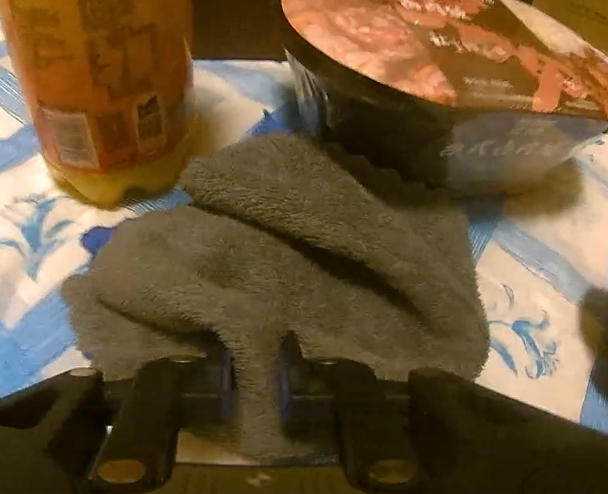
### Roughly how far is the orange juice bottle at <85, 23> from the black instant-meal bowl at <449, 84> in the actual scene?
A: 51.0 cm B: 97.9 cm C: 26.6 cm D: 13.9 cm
D

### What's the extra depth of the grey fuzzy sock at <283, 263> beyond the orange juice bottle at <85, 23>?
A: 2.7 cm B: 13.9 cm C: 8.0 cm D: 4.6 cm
D

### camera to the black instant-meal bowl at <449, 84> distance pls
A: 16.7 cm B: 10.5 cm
A

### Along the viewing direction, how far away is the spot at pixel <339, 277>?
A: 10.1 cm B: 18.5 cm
B

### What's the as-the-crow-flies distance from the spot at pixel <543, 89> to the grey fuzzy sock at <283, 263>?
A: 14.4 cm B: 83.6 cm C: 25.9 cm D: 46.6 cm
A

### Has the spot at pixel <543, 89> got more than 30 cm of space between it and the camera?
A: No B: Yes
A

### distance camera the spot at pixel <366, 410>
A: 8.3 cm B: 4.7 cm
A

